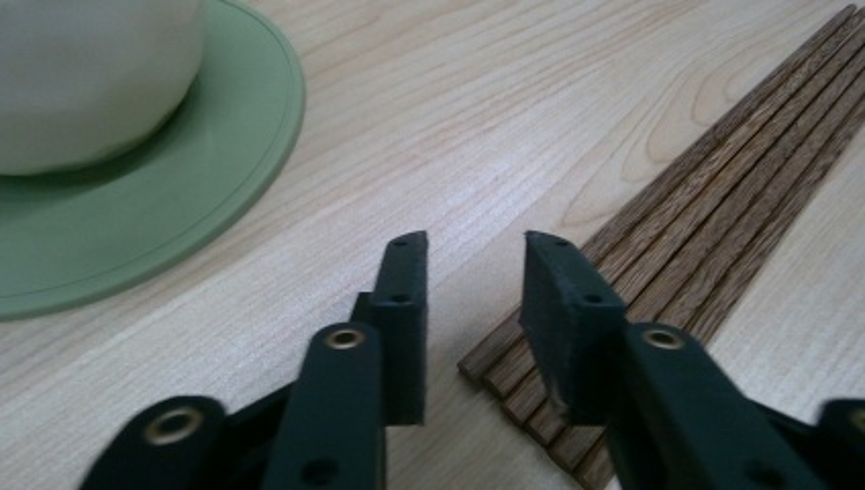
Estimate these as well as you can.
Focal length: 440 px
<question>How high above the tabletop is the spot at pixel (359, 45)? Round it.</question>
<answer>approx. 0 inches</answer>
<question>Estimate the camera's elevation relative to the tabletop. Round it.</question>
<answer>approx. 5 inches</answer>
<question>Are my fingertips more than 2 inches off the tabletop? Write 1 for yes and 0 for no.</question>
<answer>0</answer>
